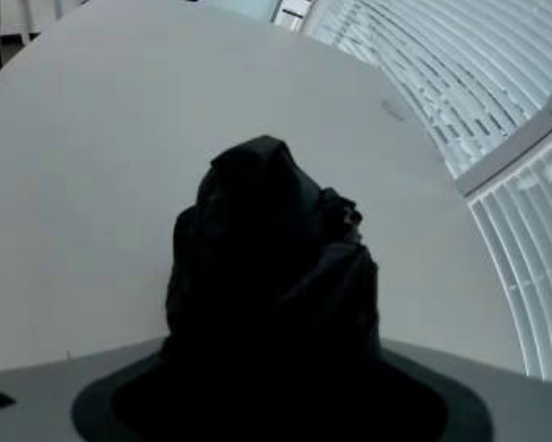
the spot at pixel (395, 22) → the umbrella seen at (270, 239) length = 732 millimetres.
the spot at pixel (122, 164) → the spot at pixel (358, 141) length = 251 millimetres.
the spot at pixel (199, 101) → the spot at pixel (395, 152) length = 255 millimetres.
